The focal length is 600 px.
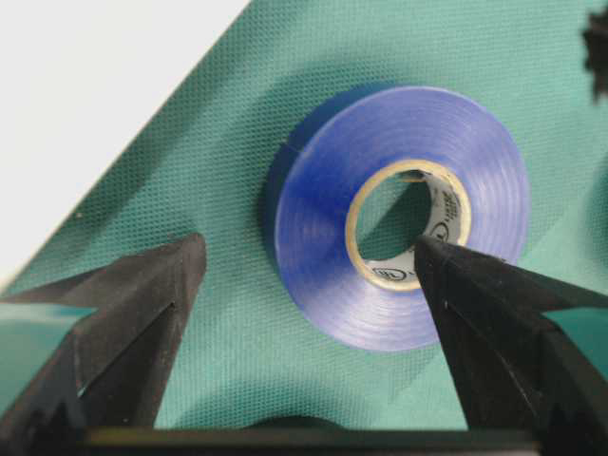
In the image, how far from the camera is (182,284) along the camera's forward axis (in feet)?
0.482

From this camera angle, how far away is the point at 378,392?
202 millimetres

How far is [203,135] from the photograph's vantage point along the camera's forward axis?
16.0 centimetres

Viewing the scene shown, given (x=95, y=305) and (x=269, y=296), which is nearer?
(x=95, y=305)

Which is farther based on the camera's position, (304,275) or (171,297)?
(304,275)

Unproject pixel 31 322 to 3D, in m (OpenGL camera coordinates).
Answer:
(-0.042, -0.016, -0.096)

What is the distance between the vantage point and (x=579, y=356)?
0.089 metres

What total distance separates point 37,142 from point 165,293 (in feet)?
0.137

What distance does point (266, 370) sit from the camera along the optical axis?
18.7 centimetres

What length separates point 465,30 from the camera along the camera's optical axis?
17.3 centimetres

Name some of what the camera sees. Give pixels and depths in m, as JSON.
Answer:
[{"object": "blue tape", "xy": [399, 214], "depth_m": 0.184}]

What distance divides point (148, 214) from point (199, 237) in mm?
15

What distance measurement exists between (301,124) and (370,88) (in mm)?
21

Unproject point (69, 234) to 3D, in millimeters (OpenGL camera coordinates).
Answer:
(-59, -3, -158)

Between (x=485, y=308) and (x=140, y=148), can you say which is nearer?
(x=485, y=308)

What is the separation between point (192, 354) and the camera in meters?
0.178

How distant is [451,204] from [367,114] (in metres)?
0.041

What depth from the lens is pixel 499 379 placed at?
126mm
